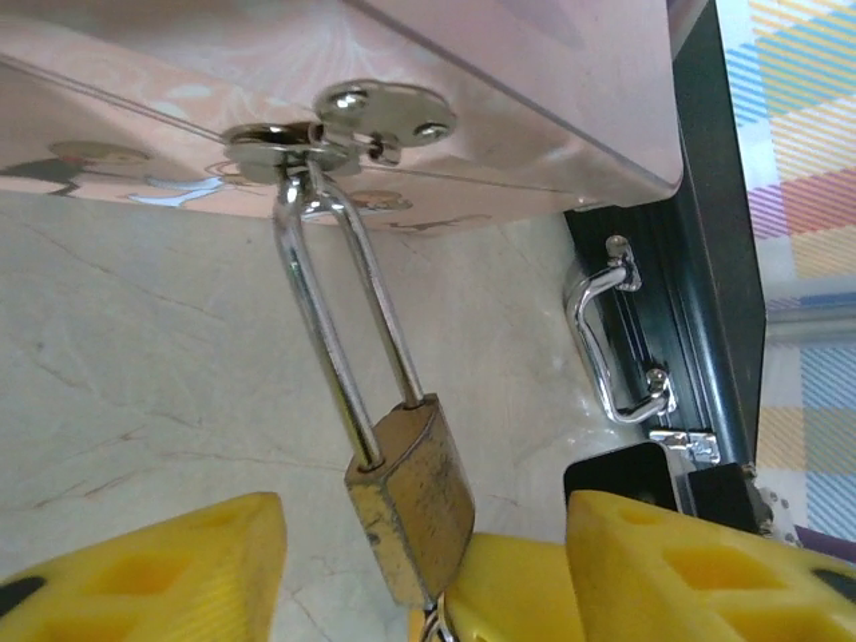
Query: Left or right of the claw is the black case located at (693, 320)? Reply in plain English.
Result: The lateral correction needed for the black case located at (693, 320) is to the right.
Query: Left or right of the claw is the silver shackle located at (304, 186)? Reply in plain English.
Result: The lateral correction needed for the silver shackle located at (304, 186) is to the left.
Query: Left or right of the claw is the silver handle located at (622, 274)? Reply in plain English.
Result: The lateral correction needed for the silver handle located at (622, 274) is to the right.
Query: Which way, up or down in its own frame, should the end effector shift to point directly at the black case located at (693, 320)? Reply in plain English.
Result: To aim directly at the black case located at (693, 320), the end effector must shift, in its own frame, down.
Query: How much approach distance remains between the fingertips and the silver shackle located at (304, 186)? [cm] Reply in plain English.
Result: Along the tool axis, the silver shackle located at (304, 186) sits beyond the tool tip by 1.7 cm.
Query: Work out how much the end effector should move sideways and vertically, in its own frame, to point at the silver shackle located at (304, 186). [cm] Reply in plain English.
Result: The alignment correction needed for the silver shackle located at (304, 186) in the gripper's own frame is 1.9 cm to the left and 5.5 cm up.
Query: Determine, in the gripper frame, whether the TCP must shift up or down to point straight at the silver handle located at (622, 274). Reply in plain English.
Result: For pointing at the silver handle located at (622, 274), the required vertical shift in the gripper's own frame is down.
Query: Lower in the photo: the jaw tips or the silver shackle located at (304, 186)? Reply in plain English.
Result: In the photo, the jaw tips appear lower than the silver shackle located at (304, 186).
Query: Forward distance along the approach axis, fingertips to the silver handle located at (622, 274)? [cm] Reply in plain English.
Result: Moving straight along its axis, the tool tip reaches the level of the silver handle located at (622, 274) after 19.4 cm.
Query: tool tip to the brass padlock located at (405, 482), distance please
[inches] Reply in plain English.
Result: The straight-line distance between the gripper tips and the brass padlock located at (405, 482) is 0.4 in.
